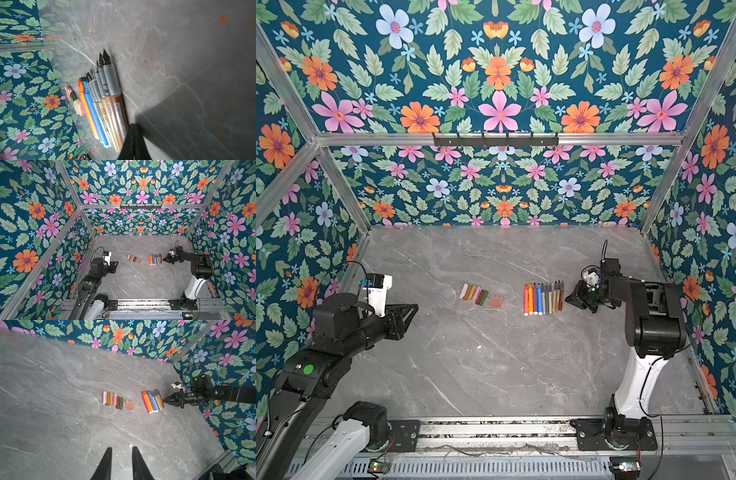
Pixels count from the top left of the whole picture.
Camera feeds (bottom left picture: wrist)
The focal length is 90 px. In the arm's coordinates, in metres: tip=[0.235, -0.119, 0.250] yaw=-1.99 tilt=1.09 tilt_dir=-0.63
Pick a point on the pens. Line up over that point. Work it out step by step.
Pens: pixel (153, 401)
Where the gripper would land: (93, 460)
Gap right in the picture ~ 0.270 m
Gap up in the picture ~ 0.254 m
Picture right, in the arm's axes = (cos(yaw), sin(yaw)) = (cos(-1.99), sin(-1.99)) = (-0.407, -0.913)
Picture up, in the arm's axes = (-sin(yaw), cos(yaw)) = (0.913, -0.407)
Move = gap right * picture right + gap up * picture up = 0.270 * (-0.407, -0.913) + 0.254 * (0.913, -0.407) = (0.122, -0.350) m
New position = tip + move = (0.235, -0.119) + (0.122, -0.350) = (0.357, -0.469) m
Length of the move = sqrt(0.122**2 + (-0.350)**2) = 0.371 m
Lined up to begin with (within 0.02 m)? 0.371 >= 0.02, so no
